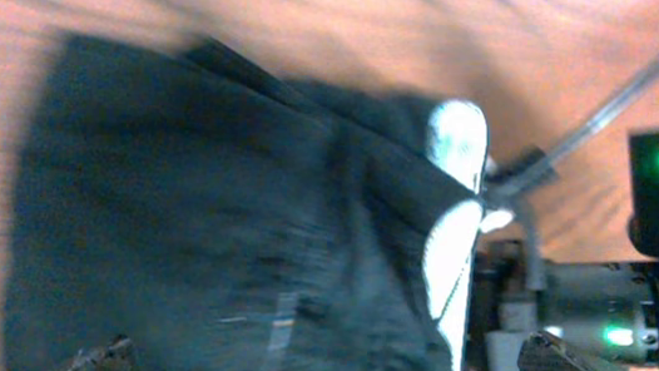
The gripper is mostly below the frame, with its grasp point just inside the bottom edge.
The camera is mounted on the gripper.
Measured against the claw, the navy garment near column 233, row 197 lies left.
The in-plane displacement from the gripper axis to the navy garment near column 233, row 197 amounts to 0.06 m left and 0.04 m down.
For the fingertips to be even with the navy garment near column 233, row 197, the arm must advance 0.18 m.
